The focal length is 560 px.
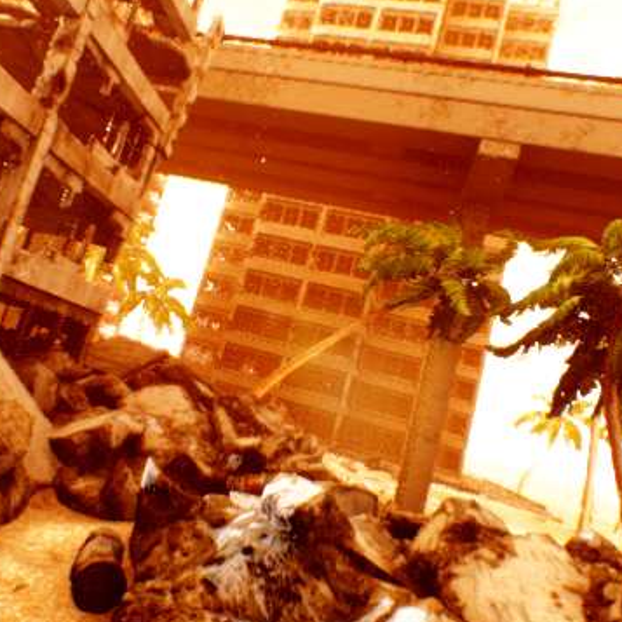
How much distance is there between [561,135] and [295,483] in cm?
2333

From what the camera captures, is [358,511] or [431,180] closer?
[358,511]

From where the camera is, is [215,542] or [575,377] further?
[575,377]

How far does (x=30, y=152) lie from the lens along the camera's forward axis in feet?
37.6

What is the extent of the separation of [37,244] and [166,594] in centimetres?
3018

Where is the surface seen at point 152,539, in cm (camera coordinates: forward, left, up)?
(676, 198, -281)

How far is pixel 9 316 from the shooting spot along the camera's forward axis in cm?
3031

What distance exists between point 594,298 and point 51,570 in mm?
18707

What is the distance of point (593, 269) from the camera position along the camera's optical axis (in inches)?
756

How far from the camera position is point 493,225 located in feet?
114

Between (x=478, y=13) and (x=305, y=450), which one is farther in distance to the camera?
(x=478, y=13)

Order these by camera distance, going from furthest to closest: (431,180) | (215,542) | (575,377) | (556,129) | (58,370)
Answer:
(431,180), (556,129), (575,377), (58,370), (215,542)

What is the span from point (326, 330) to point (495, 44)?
98.6 feet

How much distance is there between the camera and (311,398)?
134ft

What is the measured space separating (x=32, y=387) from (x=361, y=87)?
20963 mm

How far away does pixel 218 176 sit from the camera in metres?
37.5

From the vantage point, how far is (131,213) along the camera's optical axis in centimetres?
1623

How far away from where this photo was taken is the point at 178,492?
23.0ft

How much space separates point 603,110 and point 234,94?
53.5ft

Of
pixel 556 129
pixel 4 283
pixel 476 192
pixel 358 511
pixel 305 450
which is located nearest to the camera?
pixel 358 511

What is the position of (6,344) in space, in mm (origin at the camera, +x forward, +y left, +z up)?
(14007, 8102, -878)

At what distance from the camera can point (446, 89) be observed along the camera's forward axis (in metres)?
25.5

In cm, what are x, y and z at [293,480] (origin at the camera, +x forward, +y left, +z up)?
(651, 23, -195)
